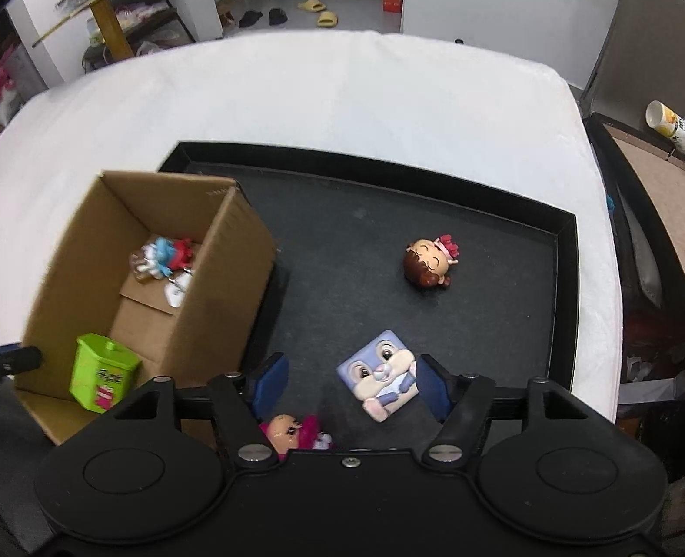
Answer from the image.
Query: Checking: how far is the point at (428, 161) from my camera right now? Measure in centimeters.
Result: 30.4 cm
Query: Estimate the distance from the camera to the point at (475, 93). Measure in centimeters.
Result: 35.5 cm
Query: If you stretched a string from the point at (427, 318) straight to the point at (209, 410), how long would it be? Measure in centimeters.
Result: 17.8 cm
Query: The point at (427, 318): less than 50 cm from camera? Reply YES or NO.
Result: YES
Query: I'd like to know which is nearer the camera: the point at (107, 95) or the point at (209, 410).
Result: The point at (209, 410)
Query: The point at (104, 100) — depth? Measure in centimeters.
Result: 48.1 cm
Query: Quick one: depth of the point at (534, 292)? Measure in centimeters.
Result: 22.9 cm
